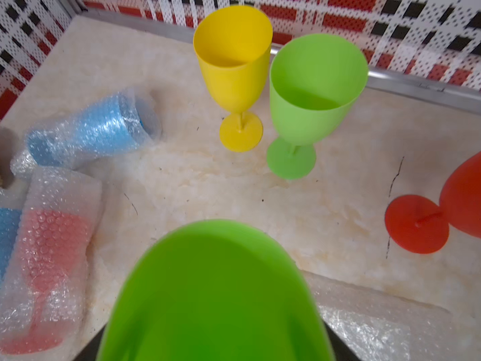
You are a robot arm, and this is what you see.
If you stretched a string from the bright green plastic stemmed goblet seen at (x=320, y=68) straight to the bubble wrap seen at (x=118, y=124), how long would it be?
27.9 centimeters
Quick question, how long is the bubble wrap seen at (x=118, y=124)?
24.0 centimeters
